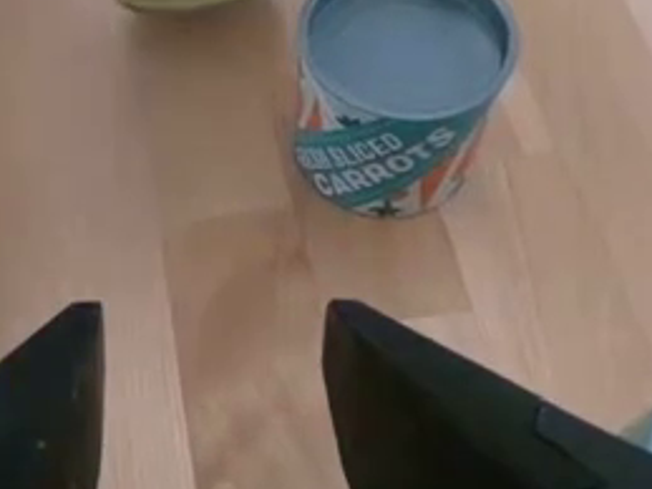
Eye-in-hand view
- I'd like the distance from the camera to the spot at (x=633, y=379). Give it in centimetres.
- ~27.0 centimetres
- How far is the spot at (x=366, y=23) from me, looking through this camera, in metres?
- ~0.263 metres
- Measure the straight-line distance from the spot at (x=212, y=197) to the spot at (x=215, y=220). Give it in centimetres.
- ~0.9 centimetres
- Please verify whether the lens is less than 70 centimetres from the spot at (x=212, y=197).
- Yes
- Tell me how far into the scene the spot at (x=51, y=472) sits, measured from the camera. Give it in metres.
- ~0.066 metres
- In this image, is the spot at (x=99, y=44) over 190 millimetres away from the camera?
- Yes
